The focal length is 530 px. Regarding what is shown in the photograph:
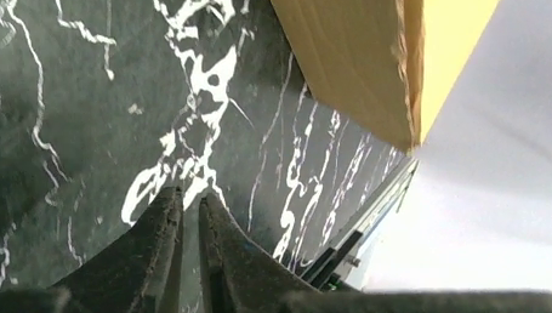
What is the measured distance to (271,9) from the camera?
207 mm

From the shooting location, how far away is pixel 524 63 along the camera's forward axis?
0.637 meters

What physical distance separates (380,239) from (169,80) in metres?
0.681

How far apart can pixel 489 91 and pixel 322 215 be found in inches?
13.44

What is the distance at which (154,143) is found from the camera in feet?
0.571

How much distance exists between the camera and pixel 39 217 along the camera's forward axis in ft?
0.454

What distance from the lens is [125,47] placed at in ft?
0.461

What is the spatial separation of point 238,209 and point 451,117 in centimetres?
50.6

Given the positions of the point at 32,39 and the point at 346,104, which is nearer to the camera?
the point at 32,39

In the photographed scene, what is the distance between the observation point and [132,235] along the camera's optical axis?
0.103 m

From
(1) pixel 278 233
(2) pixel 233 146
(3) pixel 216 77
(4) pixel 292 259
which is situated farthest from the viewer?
(4) pixel 292 259

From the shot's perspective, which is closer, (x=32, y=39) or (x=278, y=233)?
(x=32, y=39)

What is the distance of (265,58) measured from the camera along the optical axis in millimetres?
221

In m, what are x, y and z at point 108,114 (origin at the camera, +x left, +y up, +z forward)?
(0.048, 0.012, 0.146)

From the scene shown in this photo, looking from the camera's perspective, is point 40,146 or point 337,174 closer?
point 40,146

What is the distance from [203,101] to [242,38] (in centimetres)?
2.8

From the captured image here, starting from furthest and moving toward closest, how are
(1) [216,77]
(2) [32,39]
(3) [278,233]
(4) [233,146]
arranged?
(3) [278,233] → (4) [233,146] → (1) [216,77] → (2) [32,39]

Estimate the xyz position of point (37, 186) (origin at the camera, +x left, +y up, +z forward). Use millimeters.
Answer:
(64, -8, 132)

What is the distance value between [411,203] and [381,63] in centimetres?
62.4

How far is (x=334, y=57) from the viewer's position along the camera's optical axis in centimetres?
21.4

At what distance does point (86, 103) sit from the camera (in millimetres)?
137

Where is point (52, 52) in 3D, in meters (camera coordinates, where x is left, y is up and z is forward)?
(0.053, 0.025, 0.118)

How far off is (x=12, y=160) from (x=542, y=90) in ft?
2.094
